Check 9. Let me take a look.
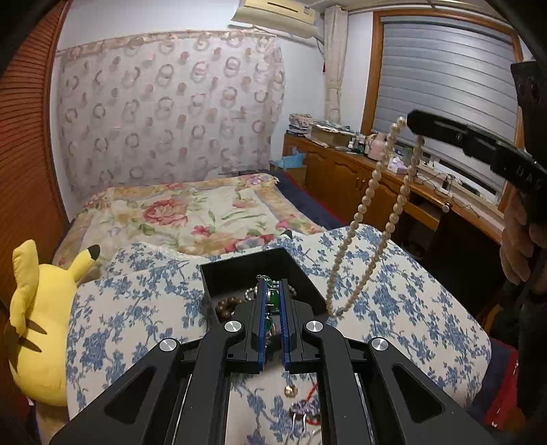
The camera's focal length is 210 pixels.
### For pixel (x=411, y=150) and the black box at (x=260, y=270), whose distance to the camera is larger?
Pixel (x=411, y=150)

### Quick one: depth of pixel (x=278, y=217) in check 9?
Approximately 1077 mm

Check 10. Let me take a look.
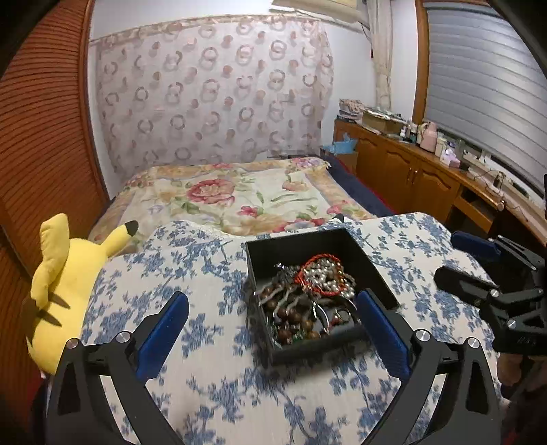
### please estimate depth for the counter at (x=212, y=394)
Approximately 151 mm

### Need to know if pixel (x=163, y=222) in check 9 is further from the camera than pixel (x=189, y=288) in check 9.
Yes

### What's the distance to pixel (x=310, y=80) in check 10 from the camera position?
Approximately 1653 mm

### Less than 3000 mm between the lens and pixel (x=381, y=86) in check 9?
Yes

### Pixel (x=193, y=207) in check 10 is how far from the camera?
Approximately 915 mm

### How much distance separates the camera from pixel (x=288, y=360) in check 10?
Approximately 173 mm

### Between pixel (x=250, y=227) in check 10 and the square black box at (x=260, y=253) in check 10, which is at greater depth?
Pixel (x=250, y=227) in check 10

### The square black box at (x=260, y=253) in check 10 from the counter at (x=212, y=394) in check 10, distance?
Approximately 165 mm

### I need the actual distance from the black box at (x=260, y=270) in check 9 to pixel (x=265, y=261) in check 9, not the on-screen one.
Approximately 18 mm

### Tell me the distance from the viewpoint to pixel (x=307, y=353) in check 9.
Approximately 69 mm

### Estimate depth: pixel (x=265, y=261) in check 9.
Approximately 315 mm

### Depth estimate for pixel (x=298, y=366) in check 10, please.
Approximately 179 mm

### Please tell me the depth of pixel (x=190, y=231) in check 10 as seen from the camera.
Approximately 702 mm

